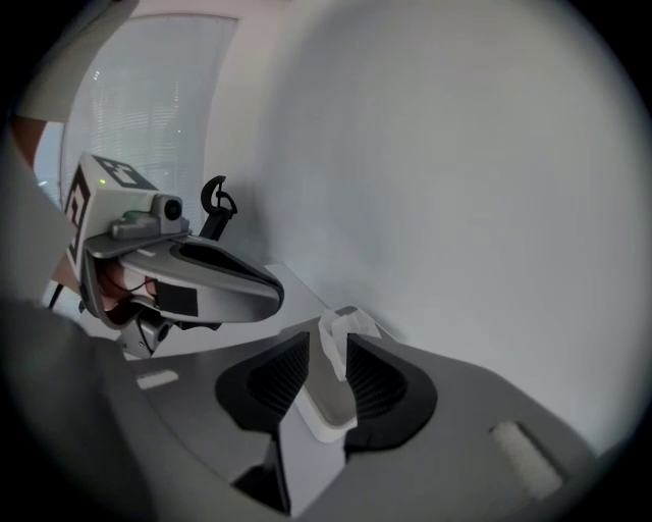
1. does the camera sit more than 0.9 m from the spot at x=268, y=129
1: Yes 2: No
2
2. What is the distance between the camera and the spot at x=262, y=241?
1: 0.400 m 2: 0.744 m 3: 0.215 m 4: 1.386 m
2
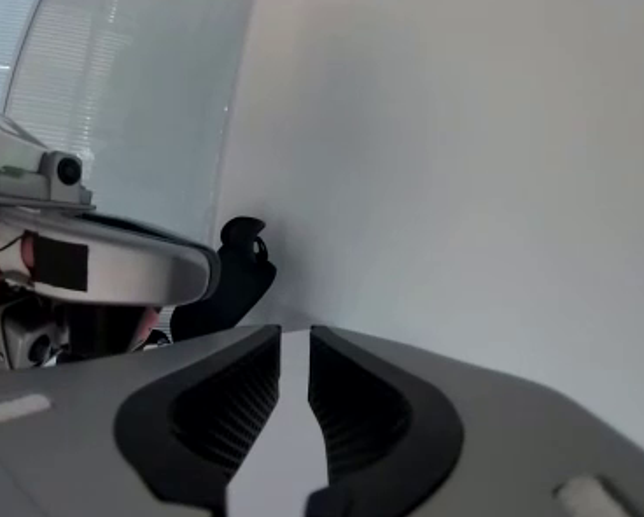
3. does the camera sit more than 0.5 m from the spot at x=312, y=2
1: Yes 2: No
1
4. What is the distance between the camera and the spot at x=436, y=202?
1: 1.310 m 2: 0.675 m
2
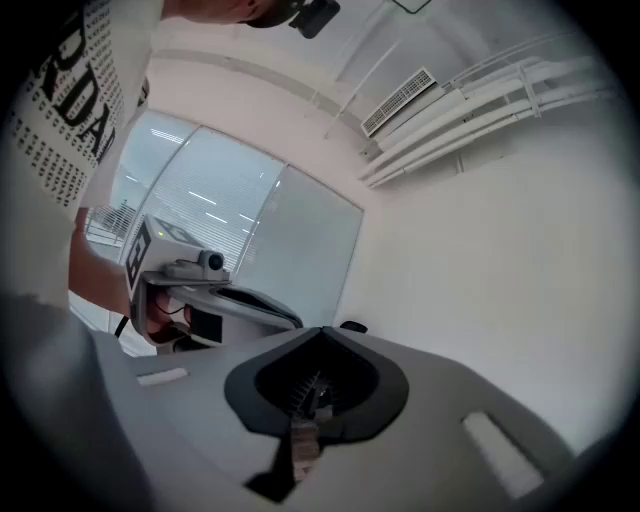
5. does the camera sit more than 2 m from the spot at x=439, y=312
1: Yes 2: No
2
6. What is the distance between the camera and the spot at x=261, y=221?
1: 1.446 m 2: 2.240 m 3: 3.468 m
1
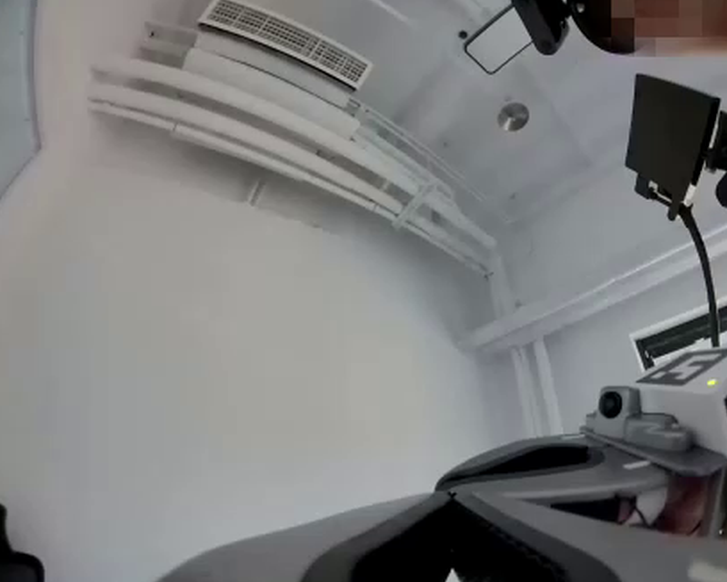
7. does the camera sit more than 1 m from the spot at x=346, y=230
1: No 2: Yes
2
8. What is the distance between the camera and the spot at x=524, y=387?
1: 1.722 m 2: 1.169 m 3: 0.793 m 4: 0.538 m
1
